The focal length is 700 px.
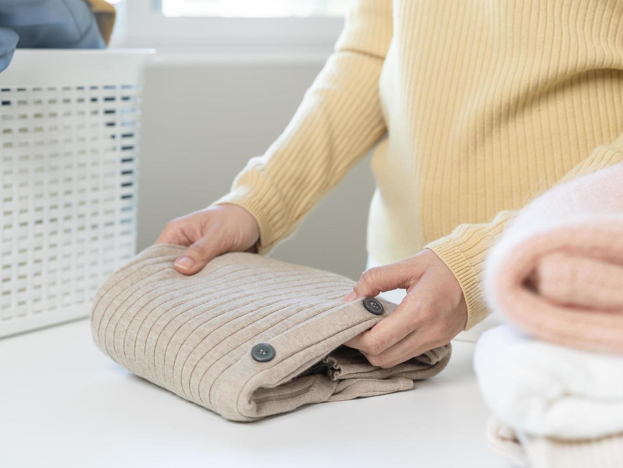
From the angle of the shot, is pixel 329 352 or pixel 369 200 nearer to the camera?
pixel 329 352

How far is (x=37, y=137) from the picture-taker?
0.76 metres

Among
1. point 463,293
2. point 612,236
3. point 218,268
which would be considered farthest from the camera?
point 218,268

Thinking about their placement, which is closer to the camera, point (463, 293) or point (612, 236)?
point (612, 236)

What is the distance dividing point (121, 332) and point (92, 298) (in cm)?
26

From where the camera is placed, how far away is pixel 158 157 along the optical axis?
1303mm

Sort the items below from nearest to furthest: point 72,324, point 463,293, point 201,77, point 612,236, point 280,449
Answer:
point 612,236 < point 280,449 < point 463,293 < point 72,324 < point 201,77

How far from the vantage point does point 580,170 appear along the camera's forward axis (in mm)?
579

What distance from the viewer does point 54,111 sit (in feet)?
2.53

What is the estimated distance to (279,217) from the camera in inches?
31.3

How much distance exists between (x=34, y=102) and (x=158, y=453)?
45cm

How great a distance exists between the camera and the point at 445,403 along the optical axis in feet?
1.84

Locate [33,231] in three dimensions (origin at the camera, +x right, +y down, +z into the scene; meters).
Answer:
(-0.30, 0.00, 0.77)

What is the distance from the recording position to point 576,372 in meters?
0.31

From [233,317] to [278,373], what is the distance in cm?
8

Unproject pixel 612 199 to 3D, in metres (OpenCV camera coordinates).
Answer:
(0.16, -0.02, 0.36)

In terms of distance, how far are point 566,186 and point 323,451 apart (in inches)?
9.2

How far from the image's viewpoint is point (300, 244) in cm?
140

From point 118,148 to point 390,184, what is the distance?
1.07 feet

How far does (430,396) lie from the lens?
0.58 metres

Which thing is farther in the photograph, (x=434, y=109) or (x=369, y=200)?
(x=369, y=200)

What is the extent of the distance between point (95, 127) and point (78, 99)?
4 cm

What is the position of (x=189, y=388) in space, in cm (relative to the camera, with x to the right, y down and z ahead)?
(-9, 12, 53)
